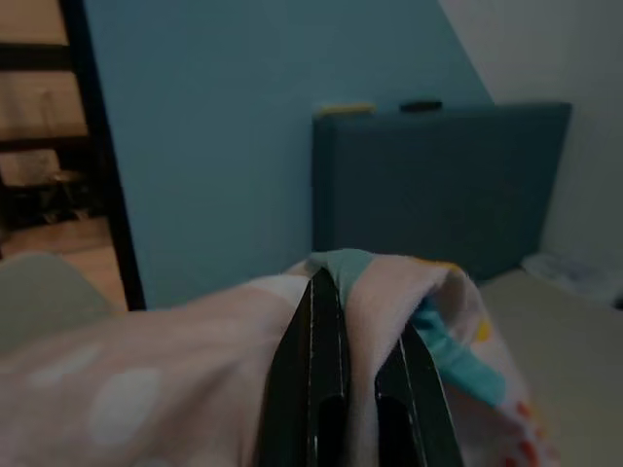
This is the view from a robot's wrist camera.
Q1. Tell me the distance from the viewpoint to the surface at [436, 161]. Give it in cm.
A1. The surface at [436, 161] sits about 92.9 cm away.

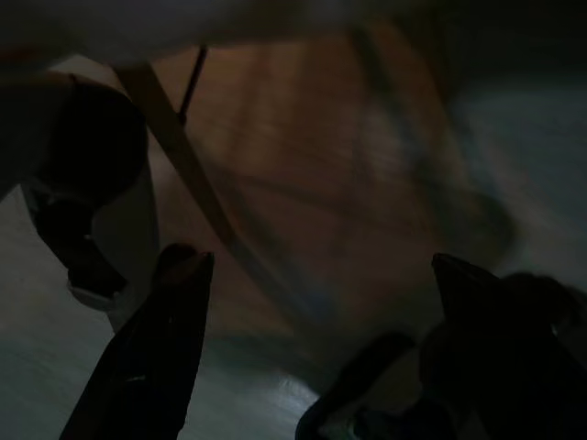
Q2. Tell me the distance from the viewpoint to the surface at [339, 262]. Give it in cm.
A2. The surface at [339, 262] sits about 50.8 cm away.

